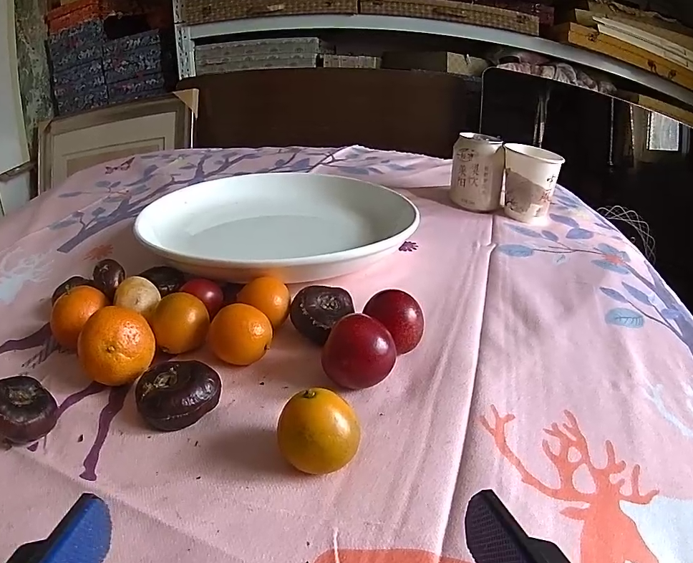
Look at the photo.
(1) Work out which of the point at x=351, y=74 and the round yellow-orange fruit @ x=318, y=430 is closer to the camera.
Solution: The round yellow-orange fruit @ x=318, y=430 sits closer.
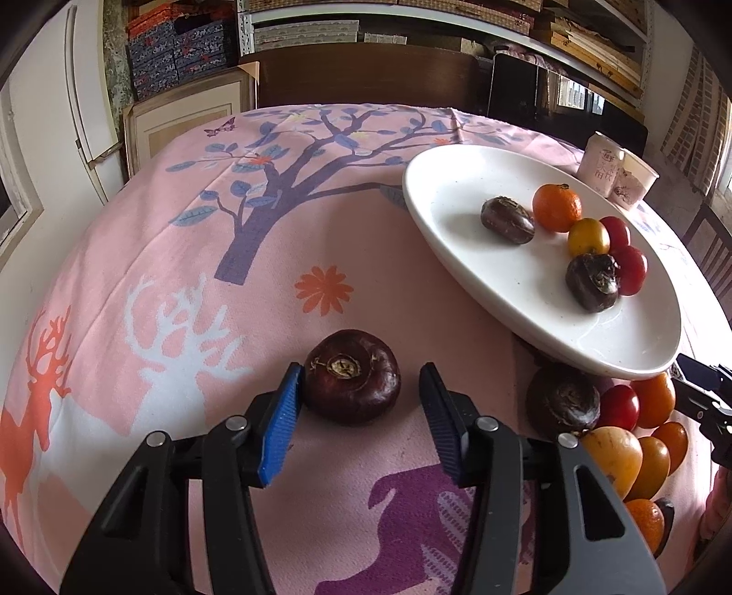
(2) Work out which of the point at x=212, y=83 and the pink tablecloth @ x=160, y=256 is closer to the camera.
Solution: The pink tablecloth @ x=160, y=256 sits closer.
